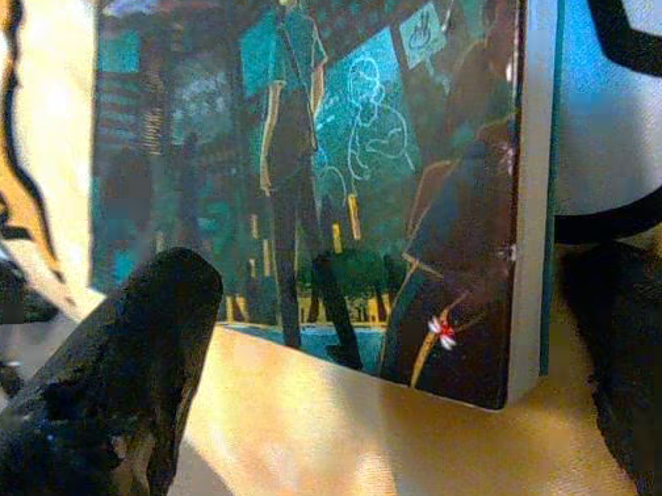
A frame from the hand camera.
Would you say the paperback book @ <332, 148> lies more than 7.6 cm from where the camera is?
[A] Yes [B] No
A
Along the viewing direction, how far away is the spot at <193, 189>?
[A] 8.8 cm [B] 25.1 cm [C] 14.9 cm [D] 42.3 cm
C
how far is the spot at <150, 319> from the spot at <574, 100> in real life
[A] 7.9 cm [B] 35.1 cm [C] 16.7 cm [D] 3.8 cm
A
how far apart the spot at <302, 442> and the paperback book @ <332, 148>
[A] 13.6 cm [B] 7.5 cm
B
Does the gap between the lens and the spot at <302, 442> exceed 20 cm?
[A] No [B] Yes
A
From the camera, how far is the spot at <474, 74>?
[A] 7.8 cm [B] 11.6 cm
A
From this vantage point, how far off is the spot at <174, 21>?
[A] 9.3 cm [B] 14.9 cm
B
